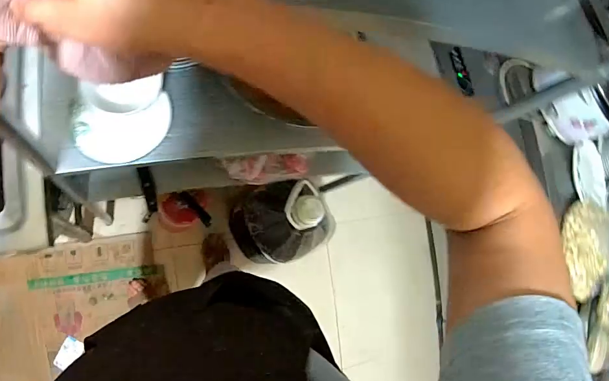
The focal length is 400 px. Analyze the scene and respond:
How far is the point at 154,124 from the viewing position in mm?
561

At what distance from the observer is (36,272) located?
111.4 centimetres

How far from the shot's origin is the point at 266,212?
3.628 ft

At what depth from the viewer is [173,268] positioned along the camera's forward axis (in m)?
1.311

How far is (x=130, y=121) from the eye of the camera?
1.807ft

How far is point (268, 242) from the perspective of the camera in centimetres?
113.2

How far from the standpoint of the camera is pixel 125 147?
54.4 centimetres

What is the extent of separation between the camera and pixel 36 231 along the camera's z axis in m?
0.530

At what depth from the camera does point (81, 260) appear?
117.3cm
